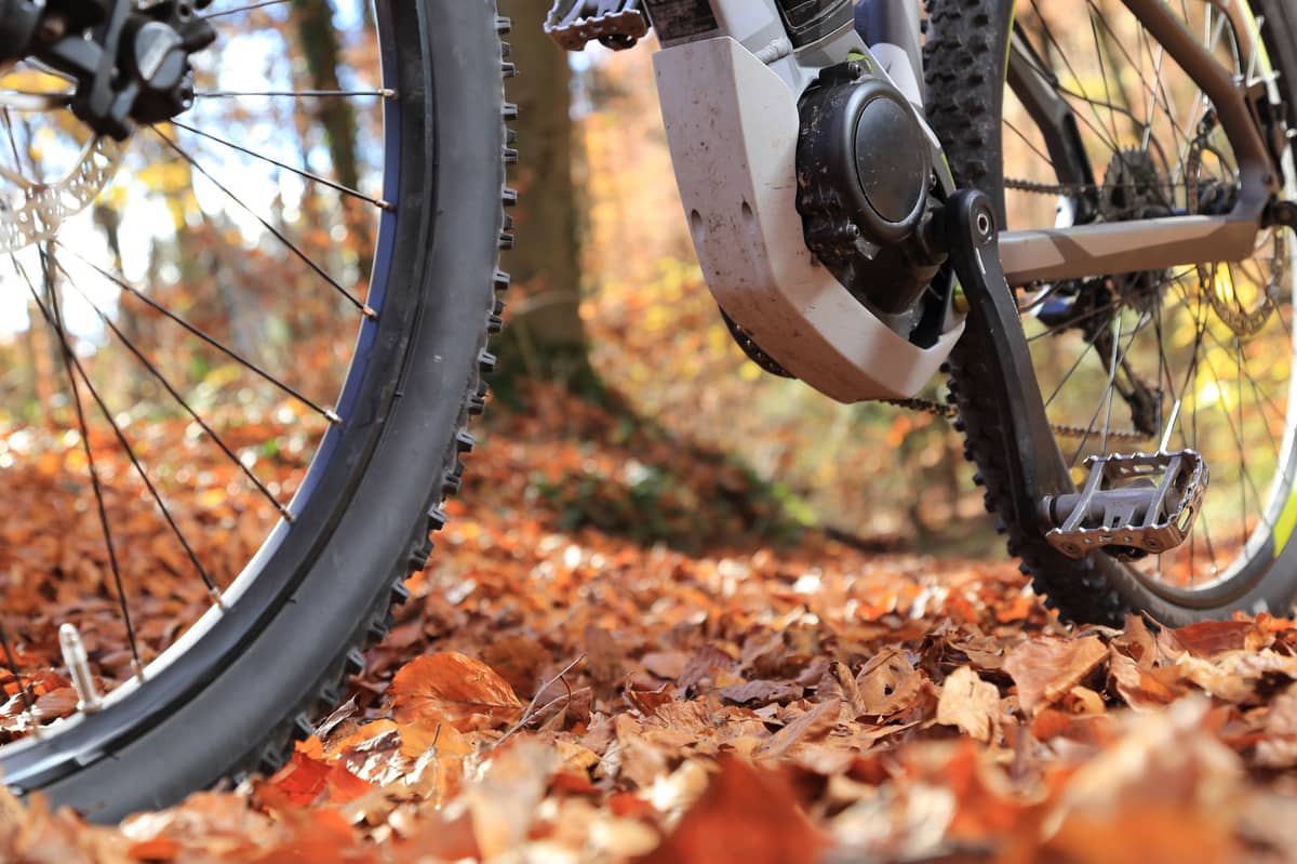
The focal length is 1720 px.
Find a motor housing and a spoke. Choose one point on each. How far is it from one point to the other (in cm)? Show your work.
Motor housing: pixel (868, 187), depth ≈ 86.8 cm
Spoke: pixel (85, 446), depth ≈ 75.3 cm
Gap in the image plane ≈ 37.9 cm
Depth gap = 86.8 - 75.3 = 11.5 cm
Total distance = sqrt(gap in the image plane^2 + depth gap^2) = sqrt(37.9^2 + 11.5^2) = 39.6 cm
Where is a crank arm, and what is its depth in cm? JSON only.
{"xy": [1003, 356], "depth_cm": 91.8}
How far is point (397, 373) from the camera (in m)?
0.80
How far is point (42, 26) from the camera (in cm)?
68.9
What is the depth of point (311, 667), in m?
0.75
